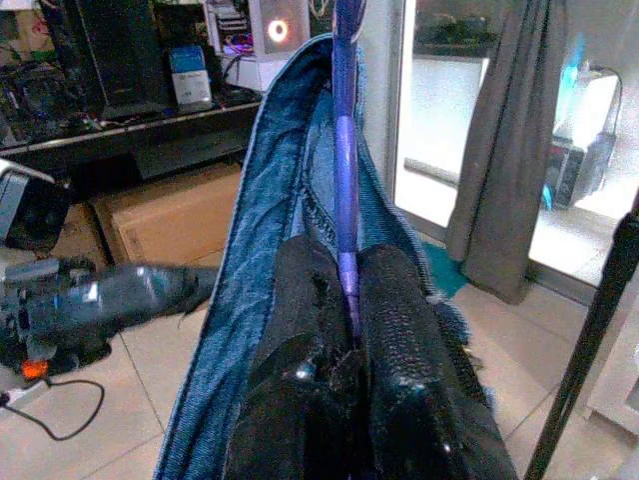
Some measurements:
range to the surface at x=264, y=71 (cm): 118.0
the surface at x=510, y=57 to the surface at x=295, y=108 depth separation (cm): 90.7
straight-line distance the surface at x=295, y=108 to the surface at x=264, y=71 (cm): 112.7
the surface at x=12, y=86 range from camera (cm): 106.1
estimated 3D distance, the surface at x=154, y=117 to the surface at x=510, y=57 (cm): 97.0
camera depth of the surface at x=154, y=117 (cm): 110.1
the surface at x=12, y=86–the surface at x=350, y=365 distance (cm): 135.9
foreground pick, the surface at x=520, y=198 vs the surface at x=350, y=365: surface at x=350, y=365
